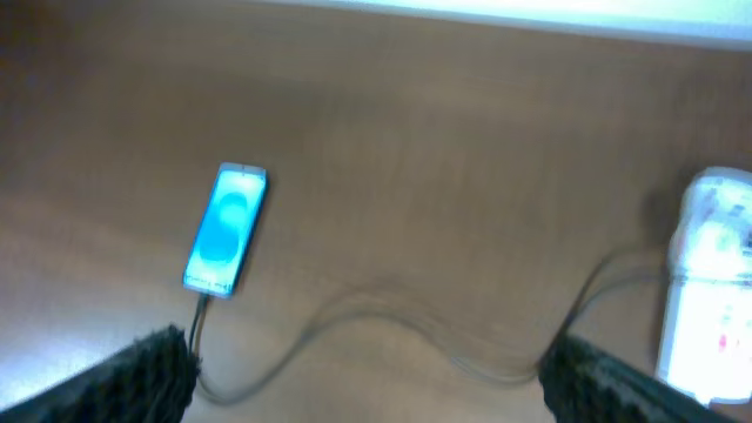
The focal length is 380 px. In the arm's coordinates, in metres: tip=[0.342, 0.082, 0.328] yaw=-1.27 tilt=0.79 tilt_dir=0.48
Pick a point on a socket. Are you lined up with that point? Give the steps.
Socket: pixel (705, 282)
Going straight down, the gripper lands at: (428, 348)
Offset right in the image ≈ 0.260 m
Offset up in the image ≈ 0.059 m
Image right, in the arm's axes = (cos(yaw), sin(yaw)) = (cos(-1.27), sin(-1.27)) = (0.296, -0.955)
Image up, in the arm's axes = (-sin(yaw), cos(yaw)) = (0.955, 0.296)
Move = offset right · image right + offset up · image up = 0.260 · (0.296, -0.955) + 0.059 · (0.955, 0.296) = (0.133, -0.231) m
Goal = tip + move = (0.342, 0.082) + (0.133, -0.231) = (0.475, -0.149) m
Distance to move = √(0.133² + (-0.231)²) = 0.267 m
Lined up (within 0.02 m)? 0.267 ≥ 0.02, so no
